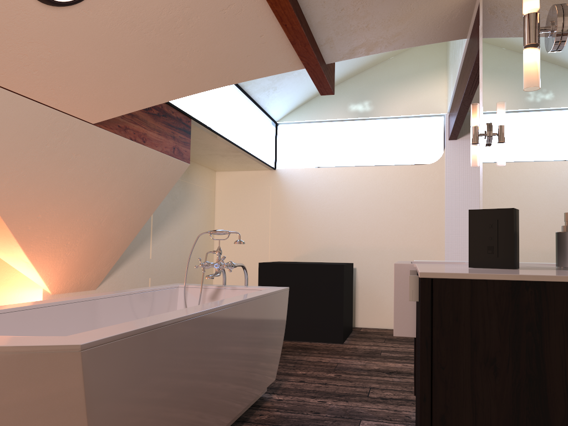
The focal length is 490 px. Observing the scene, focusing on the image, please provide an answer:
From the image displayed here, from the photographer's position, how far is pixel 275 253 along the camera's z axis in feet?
20.0

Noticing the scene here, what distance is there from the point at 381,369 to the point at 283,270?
154cm

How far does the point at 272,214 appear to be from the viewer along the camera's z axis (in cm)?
615

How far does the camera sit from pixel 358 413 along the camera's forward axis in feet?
8.97

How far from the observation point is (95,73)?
228 centimetres

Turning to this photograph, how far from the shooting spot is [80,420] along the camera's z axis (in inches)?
48.3

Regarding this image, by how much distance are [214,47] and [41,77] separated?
2.78 feet

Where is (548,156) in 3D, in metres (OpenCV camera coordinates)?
(0.76, -0.22, 1.42)

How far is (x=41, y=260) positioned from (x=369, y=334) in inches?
137

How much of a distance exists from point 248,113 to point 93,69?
315 centimetres

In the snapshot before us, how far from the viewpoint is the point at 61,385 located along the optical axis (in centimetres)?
120

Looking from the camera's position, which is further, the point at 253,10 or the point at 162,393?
the point at 253,10

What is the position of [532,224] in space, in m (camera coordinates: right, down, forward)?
(0.81, -0.03, 1.60)

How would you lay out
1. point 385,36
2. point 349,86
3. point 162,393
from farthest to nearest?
1. point 349,86
2. point 385,36
3. point 162,393

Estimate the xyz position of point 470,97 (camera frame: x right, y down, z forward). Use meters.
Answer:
(1.57, -1.13, 4.14)

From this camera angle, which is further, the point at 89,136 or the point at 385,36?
the point at 385,36

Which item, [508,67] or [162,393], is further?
[508,67]

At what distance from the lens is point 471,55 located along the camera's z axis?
140 inches

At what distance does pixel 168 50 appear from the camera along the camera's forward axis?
7.82 feet

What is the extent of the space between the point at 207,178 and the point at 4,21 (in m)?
4.34

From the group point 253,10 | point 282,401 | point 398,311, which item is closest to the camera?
point 398,311

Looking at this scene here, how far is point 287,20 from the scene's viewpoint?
8.14ft

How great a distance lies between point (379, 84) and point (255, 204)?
211cm
